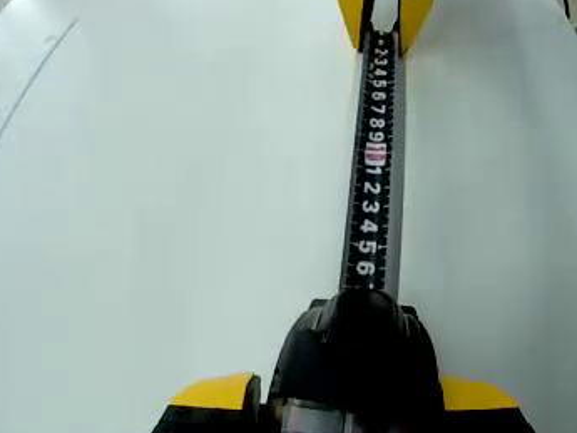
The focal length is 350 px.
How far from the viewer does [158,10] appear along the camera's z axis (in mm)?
314

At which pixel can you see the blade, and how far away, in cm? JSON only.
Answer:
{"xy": [375, 166], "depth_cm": 19.0}

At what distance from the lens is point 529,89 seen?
197 mm

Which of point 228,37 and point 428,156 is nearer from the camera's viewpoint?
point 428,156

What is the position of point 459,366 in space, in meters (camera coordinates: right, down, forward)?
(0.081, 0.075, 0.148)

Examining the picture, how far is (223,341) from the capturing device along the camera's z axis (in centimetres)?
17.9

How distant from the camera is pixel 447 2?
0.806 ft

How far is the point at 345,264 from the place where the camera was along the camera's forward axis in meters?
0.174

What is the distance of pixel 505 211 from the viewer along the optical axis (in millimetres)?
171

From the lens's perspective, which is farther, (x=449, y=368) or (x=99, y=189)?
(x=99, y=189)

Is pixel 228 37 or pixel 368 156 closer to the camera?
pixel 368 156

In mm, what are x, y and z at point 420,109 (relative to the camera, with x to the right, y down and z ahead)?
(82, -69, 207)

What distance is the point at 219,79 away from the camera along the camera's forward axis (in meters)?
0.250

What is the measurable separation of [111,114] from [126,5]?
0.616ft

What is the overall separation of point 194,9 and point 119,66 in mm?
90

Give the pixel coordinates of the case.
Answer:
(343, 418)

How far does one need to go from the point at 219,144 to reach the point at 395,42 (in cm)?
13.9

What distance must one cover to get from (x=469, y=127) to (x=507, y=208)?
0.190 feet

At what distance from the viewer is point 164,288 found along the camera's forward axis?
0.193 m
